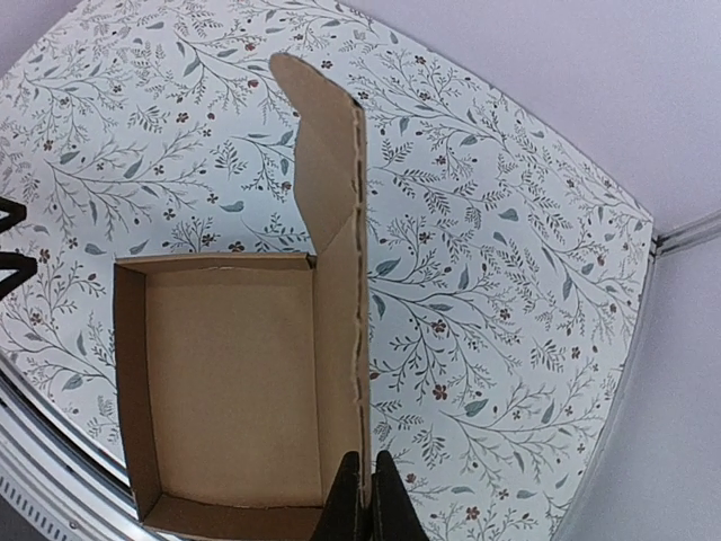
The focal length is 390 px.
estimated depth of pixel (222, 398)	348 mm
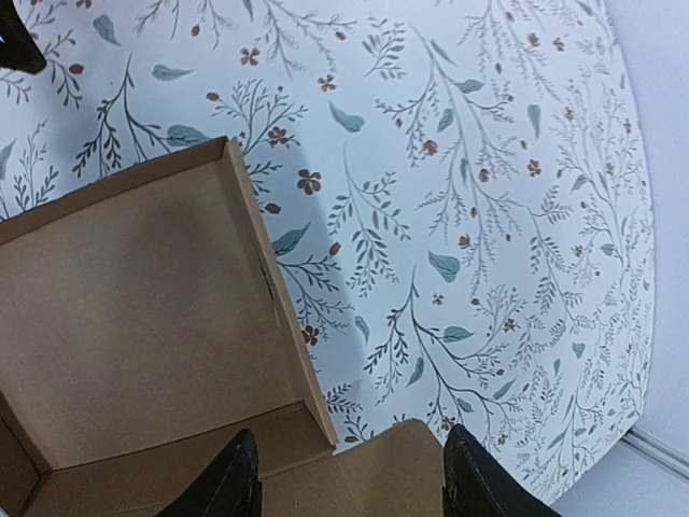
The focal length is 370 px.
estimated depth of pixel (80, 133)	182 mm
